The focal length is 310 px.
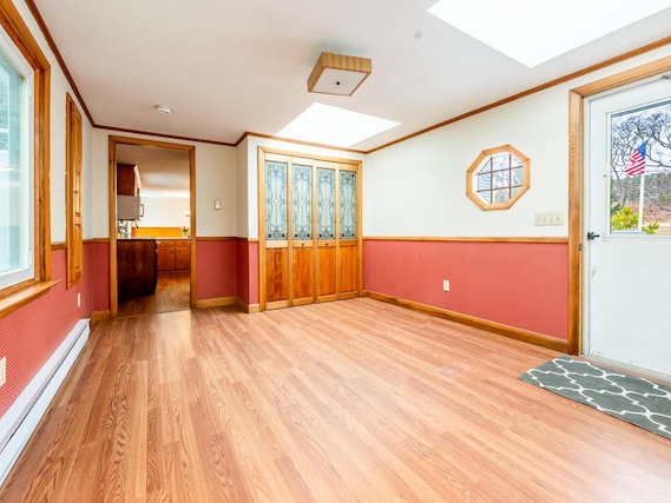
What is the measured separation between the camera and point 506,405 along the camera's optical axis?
72.2 inches

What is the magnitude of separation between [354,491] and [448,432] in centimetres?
61

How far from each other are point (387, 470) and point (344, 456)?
0.62 ft

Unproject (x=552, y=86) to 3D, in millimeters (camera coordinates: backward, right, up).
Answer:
(-2712, 1793, 1374)

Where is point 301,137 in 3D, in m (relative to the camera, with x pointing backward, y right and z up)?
(-4.16, -0.47, 1.52)

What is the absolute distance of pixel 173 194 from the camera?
9.63 meters

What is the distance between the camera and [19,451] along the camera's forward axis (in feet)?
4.28

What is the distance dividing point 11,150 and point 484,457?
9.30 ft

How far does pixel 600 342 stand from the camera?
2553 millimetres

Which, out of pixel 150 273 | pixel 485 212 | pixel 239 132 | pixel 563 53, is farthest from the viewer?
pixel 150 273

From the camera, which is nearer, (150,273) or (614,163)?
(614,163)

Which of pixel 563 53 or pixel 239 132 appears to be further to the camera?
pixel 239 132

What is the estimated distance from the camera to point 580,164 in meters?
2.59

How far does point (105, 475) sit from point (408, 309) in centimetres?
345

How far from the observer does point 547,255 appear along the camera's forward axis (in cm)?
280

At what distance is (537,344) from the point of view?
2.85 metres

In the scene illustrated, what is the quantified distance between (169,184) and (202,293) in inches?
196

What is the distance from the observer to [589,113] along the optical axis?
2574 millimetres

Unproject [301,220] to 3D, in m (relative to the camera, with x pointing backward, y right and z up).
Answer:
(-4.34, -0.49, 0.43)

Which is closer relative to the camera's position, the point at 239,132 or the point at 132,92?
the point at 132,92

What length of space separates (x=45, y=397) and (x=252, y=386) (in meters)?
1.14

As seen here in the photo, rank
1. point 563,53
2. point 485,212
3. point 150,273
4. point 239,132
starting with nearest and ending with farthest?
point 563,53 < point 485,212 < point 239,132 < point 150,273

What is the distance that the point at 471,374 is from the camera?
88.0 inches
